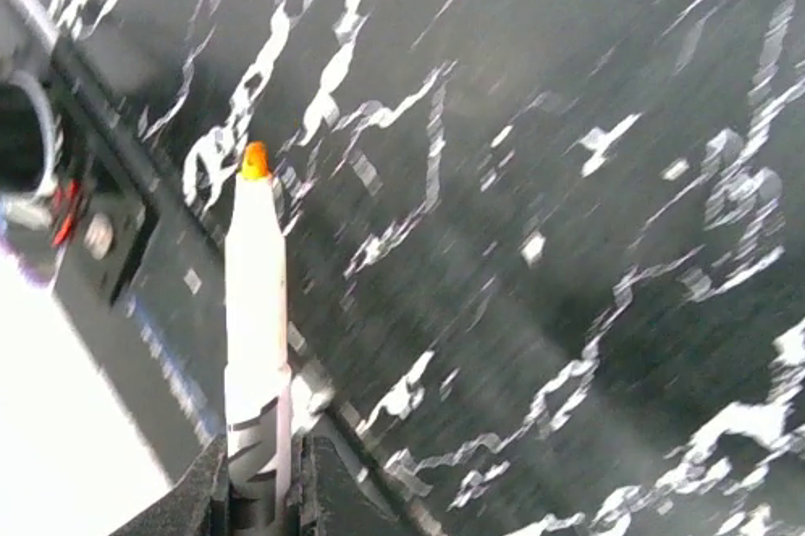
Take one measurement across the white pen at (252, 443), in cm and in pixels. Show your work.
Actual size ~ 1.2 cm
Opposite edges: (228, 443), (290, 443)
Size in the image = 290 - 228 = 62 px
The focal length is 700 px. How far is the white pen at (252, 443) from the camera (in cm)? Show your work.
Depth = focal length * actual size / size in the image = 700 * 1.2 / 62 = 13.5 cm
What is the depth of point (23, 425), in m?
0.502
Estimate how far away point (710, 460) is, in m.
0.183
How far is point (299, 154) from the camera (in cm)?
26.5
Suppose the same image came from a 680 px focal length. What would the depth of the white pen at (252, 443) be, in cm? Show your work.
Depth = focal length * actual size / size in the image = 680 * 1.2 / 62 = 13.2 cm
